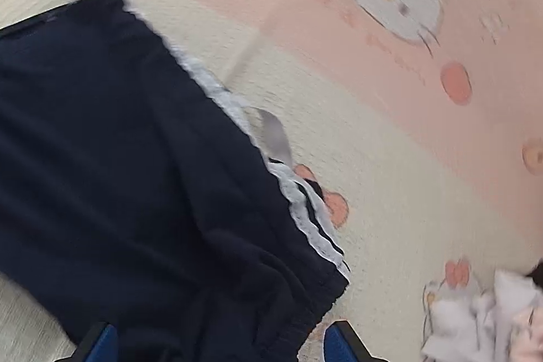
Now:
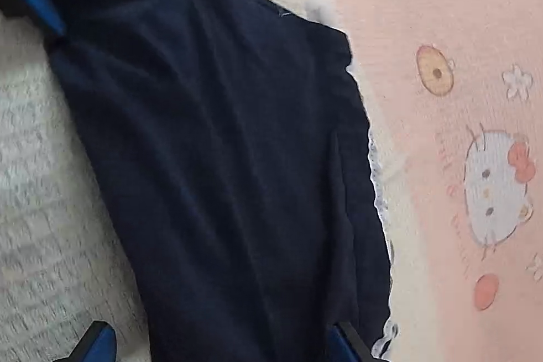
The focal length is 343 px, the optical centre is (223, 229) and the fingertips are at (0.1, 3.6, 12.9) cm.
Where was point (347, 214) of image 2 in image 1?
[183, 124]
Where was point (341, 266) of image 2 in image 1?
[191, 177]
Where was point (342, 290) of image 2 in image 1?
[209, 195]
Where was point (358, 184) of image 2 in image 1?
[182, 89]
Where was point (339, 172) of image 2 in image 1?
[157, 96]
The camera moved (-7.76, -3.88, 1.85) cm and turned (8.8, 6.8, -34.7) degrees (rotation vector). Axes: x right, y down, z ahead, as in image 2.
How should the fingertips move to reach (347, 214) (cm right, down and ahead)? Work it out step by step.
In image 1: (183, 124)
Lens distortion: small
Without the rotation = (183, 124) rotated by (-8.8, -6.8, 34.7) degrees = (196, 160)
Disparity in x = 196 - 347 = -151 px
Pixels from centre = 196 - 223 = -27 px
Depth = (focal length * move right - pixels from centre * move ahead) / disparity = (343 * (-7.76) - (-27) * 1.85) / (-151) = (-2661.68 - (-49.95)) / (-151) = -2611.73 / (-151) = 17.3 cm
Right of the camera ≈ 6.6 cm
Down from the camera ≈ -0.8 cm
From the fingertips = (right, down, depth) - fingertips = (6.6, -0.8, 17.3) - (0.1, 3.6, 12.9) = (6.5, -4.4, 4.4) cm
Between the fingers? no
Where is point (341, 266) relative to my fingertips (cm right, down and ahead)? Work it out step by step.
In image 1: (191, 177)
Lens distortion: small
Without the rotation = (191, 177) rotated by (-8.8, -6.8, 34.7) degrees = (173, 206)
Disparity in x = 173 - 341 = -168 px
Pixels from centre = 173 - 223 = -50 px
Depth = (focal length * move right - pixels from centre * move ahead) / disparity = (343 * (-7.76) - (-50) * 1.85) / (-168) = (-2661.68 - (-92.5)) / (-168) = -2569.18 / (-168) = 15.3 cm
Right of the camera ≈ 5.5 cm
Down from the camera ≈ 1.7 cm
From the fingertips = (right, down, depth) - fingertips = (5.5, 1.7, 15.3) - (0.1, 3.6, 12.9) = (5.4, -1.9, 2.4) cm
Between the fingers? no
